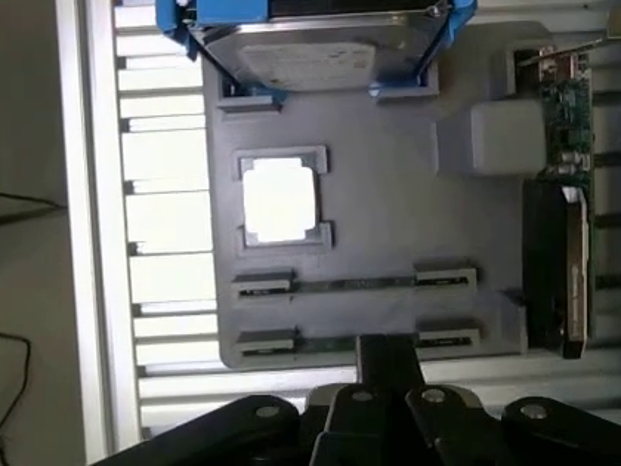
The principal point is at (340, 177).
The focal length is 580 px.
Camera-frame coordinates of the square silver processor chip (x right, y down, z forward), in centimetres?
(-3.6, 1.4, 35.1)
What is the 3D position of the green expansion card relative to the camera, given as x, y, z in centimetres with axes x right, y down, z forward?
(11.6, -3.0, 30.5)
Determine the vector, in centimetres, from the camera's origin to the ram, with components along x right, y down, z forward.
(0.9, 6.6, 36.2)
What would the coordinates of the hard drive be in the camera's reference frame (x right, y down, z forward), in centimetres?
(-1.2, -5.5, 26.0)
